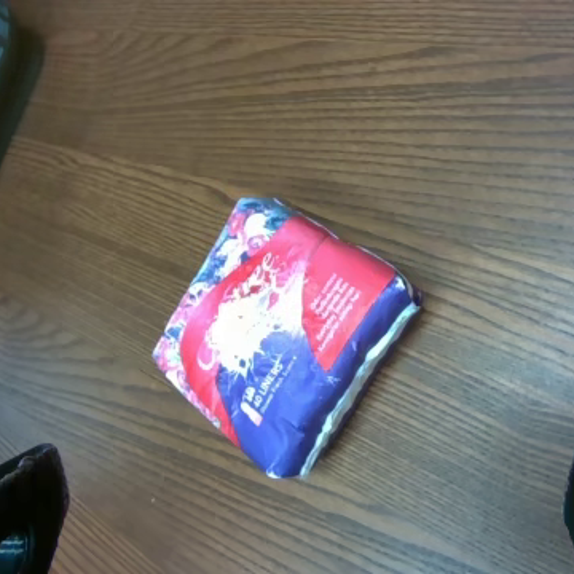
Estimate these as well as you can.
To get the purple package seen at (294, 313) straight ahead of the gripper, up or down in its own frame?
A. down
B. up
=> A
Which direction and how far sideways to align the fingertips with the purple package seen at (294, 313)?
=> 11 mm to the left.
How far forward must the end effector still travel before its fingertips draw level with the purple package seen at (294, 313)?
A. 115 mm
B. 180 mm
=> B
